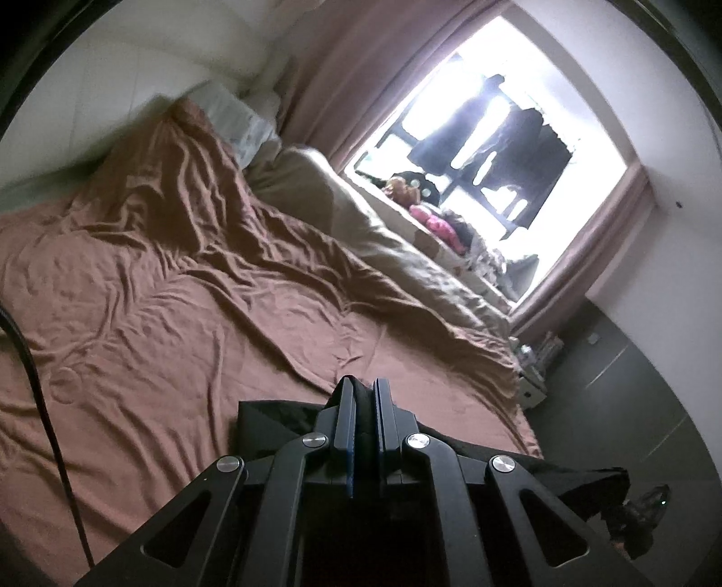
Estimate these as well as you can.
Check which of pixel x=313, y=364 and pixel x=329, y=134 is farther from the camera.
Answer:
Pixel x=329, y=134.
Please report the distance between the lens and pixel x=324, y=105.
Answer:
~112.8 centimetres.
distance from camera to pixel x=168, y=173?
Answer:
~49.0 centimetres.
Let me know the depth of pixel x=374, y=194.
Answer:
~152.8 centimetres.
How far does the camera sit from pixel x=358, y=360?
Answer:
~63.9 centimetres.
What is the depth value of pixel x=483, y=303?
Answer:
~126.8 centimetres.
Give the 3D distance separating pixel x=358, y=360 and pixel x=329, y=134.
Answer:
~119.8 centimetres.
